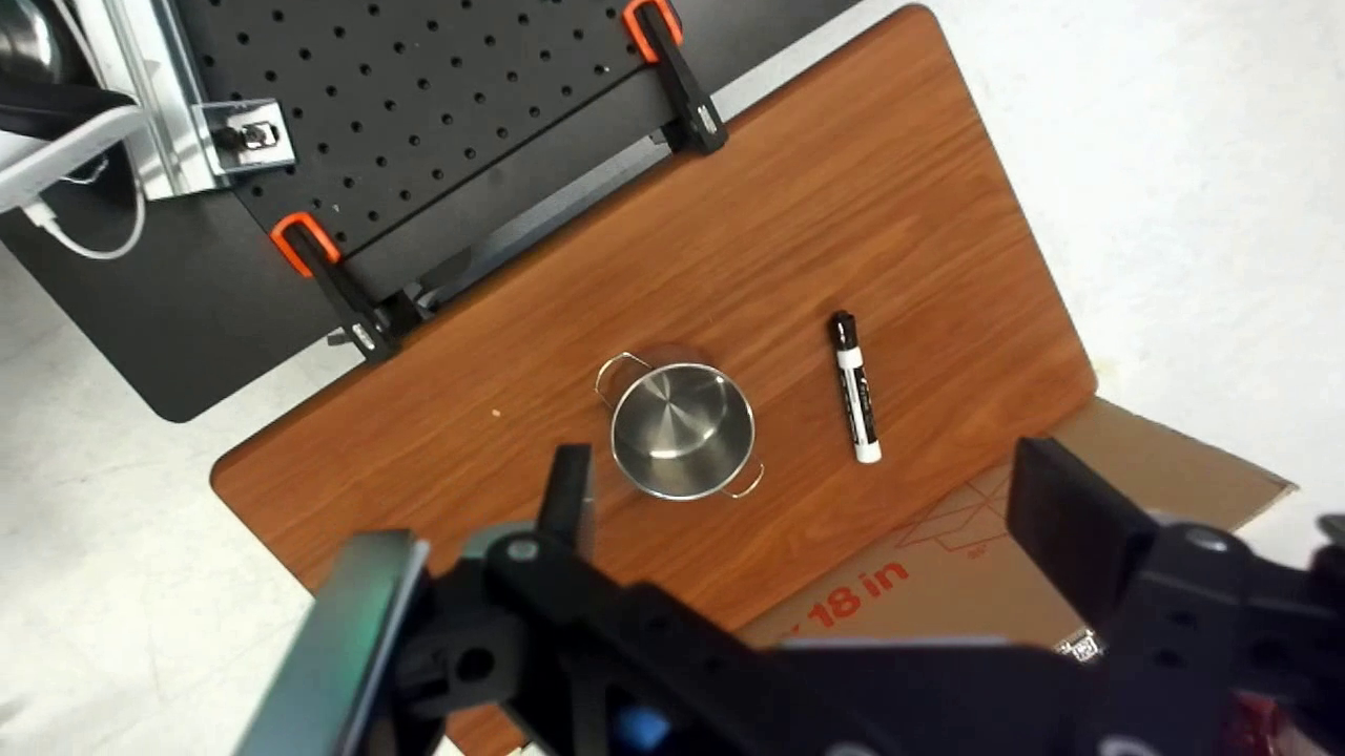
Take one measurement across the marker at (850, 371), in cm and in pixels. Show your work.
Physical size ≈ 12.4 cm
Edges: (839, 311), (869, 463)
Size in pixels = √((869 − 839)² + (463 − 311)²) = 155 px
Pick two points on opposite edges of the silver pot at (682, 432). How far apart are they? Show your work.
Physical size ≈ 10.0 cm
Edges: (665, 363), (695, 498)
Size in pixels = √((695 − 665)² + (498 − 363)²) = 138 px
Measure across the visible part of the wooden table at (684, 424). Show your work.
Physical size ≈ 33.8 cm
Edges: (560, 233), (794, 592)
Size in pixels = √((794 − 560)² + (592 − 233)²) = 429 px
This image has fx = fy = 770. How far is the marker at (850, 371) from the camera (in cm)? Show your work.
Distance = focal length × physical size ÷ size in pixels = 770 × 12.4 ÷ 155 = 61.6 cm
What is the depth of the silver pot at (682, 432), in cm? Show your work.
Distance = focal length × physical size ÷ size in pixels = 770 × 10.0 ÷ 138 = 55.8 cm
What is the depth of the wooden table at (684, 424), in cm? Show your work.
Distance = focal length × physical size ÷ size in pixels = 770 × 33.8 ÷ 429 = 60.7 cm
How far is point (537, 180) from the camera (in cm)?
53.7
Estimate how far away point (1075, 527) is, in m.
0.133
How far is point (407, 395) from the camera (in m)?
0.538
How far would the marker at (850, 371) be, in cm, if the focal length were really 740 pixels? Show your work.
Distance = focal length × physical size ÷ size in pixels = 740 × 12.4 ÷ 155 = 59.2 cm
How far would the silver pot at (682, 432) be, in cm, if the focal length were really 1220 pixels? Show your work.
Distance = focal length × physical size ÷ size in pixels = 1220 × 10.0 ÷ 138 = 88.4 cm
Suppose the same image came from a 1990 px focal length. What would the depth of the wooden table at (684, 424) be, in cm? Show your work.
Distance = focal length × physical size ÷ size in pixels = 1990 × 33.8 ÷ 429 = 156.8 cm
